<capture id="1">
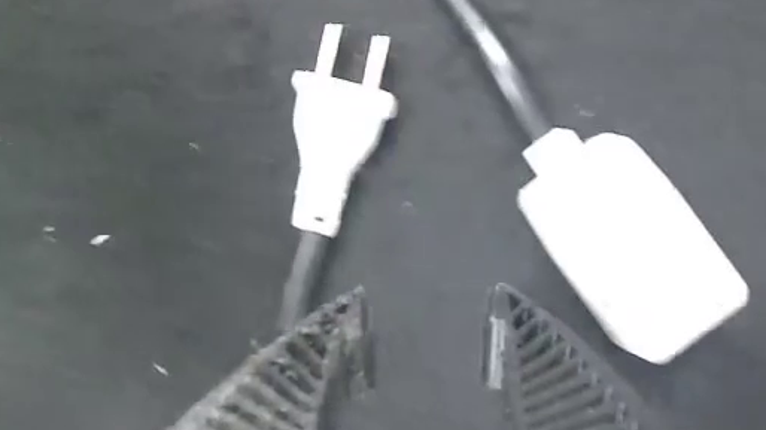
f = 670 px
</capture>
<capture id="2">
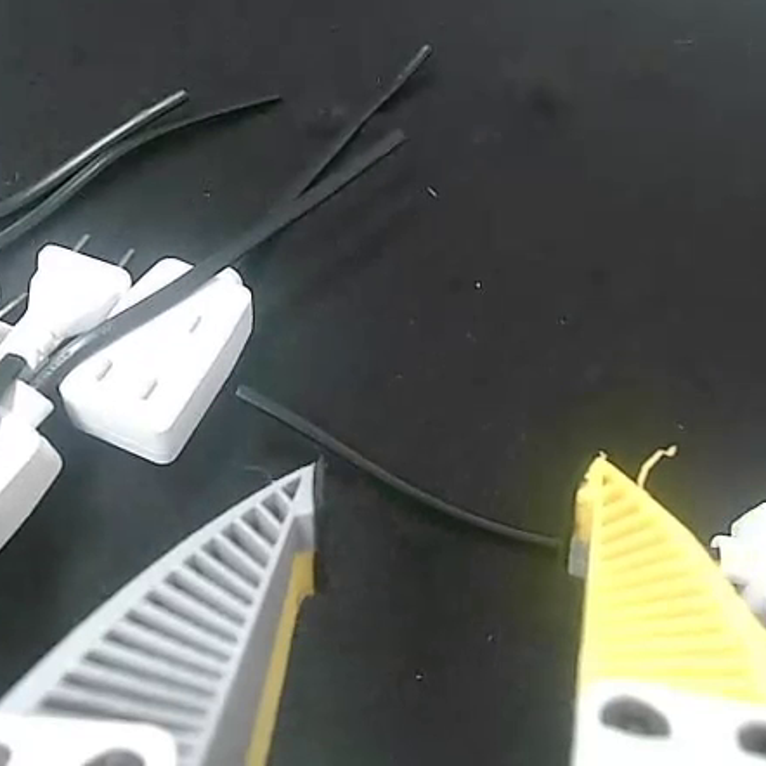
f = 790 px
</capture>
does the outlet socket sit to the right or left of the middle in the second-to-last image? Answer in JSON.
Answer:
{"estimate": "right"}
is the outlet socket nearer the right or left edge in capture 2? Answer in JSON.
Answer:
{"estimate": "left"}
